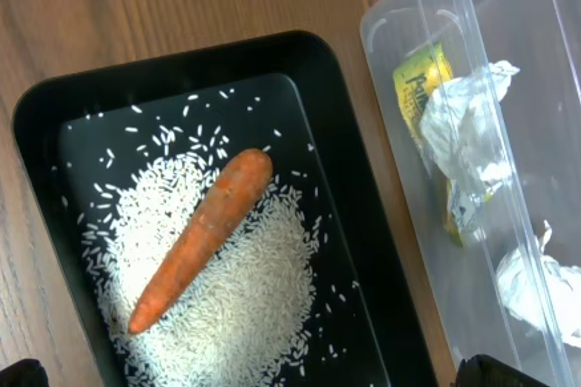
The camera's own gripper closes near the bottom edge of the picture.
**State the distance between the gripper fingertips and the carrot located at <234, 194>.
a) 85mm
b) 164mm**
b) 164mm

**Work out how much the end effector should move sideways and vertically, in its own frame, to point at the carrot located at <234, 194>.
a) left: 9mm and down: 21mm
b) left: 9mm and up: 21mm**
a) left: 9mm and down: 21mm

